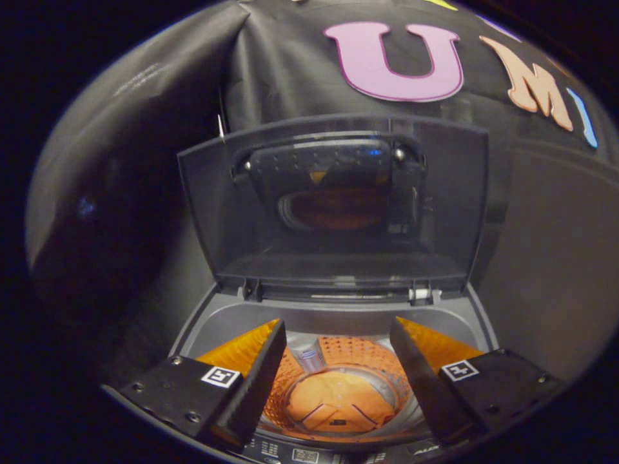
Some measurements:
Of the small grey top-loading washing machine located at [215, 310] and the spot at pixel [265, 176], nearest the camera position is the spot at pixel [265, 176].
In this photo, of the spot at pixel [400, 133] and the spot at pixel [446, 98], the more distant one is the spot at pixel [446, 98].
The spot at pixel [220, 270] sits twenty-seven centimetres from the camera.
